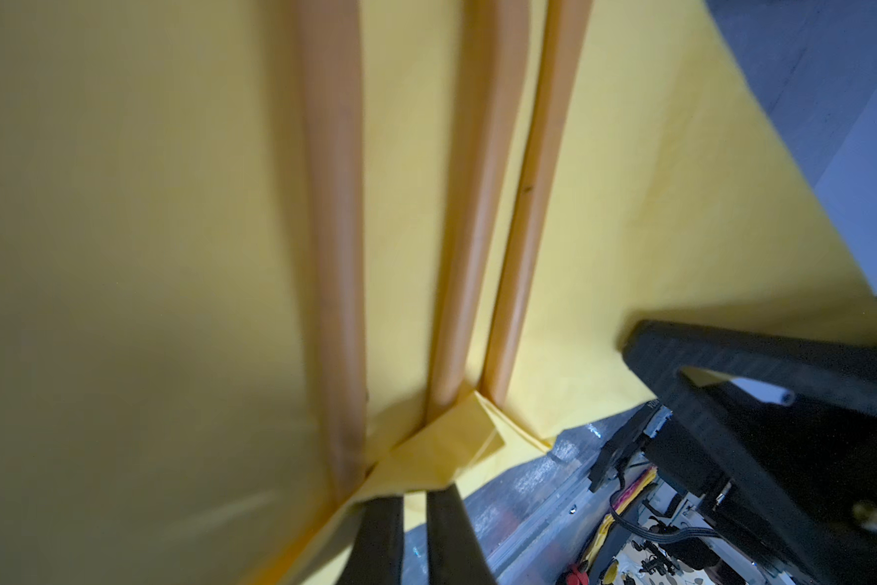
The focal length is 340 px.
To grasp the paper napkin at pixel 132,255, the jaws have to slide left.
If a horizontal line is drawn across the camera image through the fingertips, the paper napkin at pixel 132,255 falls above it.
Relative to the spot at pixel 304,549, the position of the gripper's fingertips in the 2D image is higher.
